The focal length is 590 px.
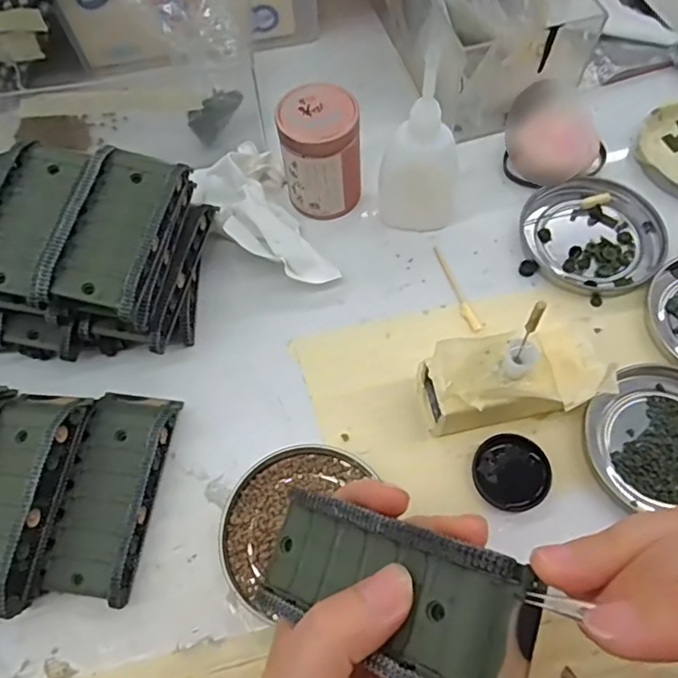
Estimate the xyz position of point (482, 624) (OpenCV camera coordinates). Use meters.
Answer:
(0.041, 0.081, 0.166)

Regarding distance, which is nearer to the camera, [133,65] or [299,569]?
[299,569]

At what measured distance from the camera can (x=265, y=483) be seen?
282 mm

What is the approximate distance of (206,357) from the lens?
1.054 ft

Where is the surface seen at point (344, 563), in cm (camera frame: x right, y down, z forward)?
(0.2, 7.6, 19.9)

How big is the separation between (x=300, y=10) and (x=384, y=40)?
0.207 feet

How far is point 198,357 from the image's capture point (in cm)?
32.2

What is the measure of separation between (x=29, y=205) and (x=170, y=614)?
0.208m

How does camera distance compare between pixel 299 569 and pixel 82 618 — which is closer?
pixel 299 569

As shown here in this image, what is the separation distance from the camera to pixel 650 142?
0.372 meters

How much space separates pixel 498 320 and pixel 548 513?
0.338 ft

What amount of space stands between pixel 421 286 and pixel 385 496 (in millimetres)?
157

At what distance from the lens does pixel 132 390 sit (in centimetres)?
31.2

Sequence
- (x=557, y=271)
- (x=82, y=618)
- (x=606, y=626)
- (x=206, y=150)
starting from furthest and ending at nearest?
(x=206, y=150)
(x=557, y=271)
(x=82, y=618)
(x=606, y=626)

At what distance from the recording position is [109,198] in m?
0.290

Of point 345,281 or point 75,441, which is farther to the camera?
point 345,281

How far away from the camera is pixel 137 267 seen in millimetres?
273

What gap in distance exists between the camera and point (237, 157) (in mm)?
359

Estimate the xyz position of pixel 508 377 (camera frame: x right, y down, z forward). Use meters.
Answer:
(0.078, 0.018, 0.269)

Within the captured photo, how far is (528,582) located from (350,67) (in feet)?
1.210

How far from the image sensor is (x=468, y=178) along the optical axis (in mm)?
367

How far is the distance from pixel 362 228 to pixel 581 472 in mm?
180

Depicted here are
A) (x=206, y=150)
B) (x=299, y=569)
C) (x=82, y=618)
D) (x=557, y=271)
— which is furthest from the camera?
(x=206, y=150)
